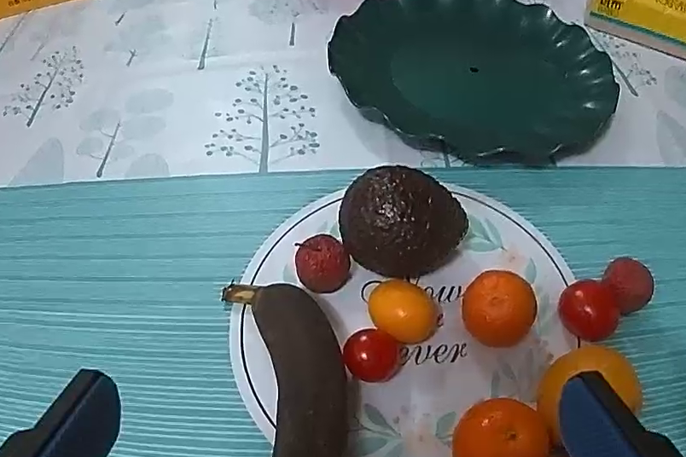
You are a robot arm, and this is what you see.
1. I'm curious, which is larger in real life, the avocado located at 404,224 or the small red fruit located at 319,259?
the avocado
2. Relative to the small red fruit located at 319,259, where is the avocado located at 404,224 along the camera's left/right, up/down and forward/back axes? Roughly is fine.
right: 4 cm / up: 2 cm / back: 1 cm
